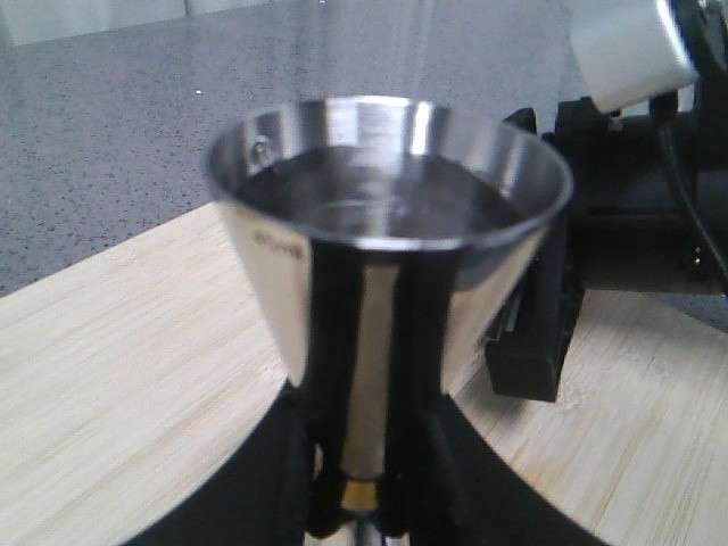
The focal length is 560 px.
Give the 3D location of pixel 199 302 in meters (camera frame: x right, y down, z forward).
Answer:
(-0.069, 0.022, 0.235)

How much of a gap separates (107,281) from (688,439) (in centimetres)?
23.4

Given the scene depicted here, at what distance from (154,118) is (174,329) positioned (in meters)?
0.227

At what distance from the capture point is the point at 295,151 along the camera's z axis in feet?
0.312

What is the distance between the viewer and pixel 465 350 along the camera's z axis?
0.266 ft

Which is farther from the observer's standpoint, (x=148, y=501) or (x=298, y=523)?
(x=148, y=501)

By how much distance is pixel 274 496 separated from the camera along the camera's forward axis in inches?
2.72

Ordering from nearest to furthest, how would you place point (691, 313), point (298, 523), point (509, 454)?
1. point (298, 523)
2. point (509, 454)
3. point (691, 313)

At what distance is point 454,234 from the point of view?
9.6 cm

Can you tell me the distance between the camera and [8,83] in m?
0.420

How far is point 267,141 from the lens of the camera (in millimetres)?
92

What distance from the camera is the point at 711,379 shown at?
226mm

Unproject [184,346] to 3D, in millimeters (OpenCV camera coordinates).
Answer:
(-69, 37, 216)

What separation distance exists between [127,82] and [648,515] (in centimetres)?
43.7

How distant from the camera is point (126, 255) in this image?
0.831ft

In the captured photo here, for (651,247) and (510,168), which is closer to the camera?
(510,168)

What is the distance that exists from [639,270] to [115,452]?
180 millimetres

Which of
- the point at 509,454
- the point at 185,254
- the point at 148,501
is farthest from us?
the point at 185,254

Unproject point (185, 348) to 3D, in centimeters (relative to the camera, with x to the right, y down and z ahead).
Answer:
(-6.8, 3.8, 21.5)

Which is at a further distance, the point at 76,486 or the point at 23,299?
the point at 23,299

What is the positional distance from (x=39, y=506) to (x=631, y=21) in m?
0.211

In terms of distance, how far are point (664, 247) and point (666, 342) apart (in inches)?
3.12

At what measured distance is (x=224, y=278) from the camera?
0.248m
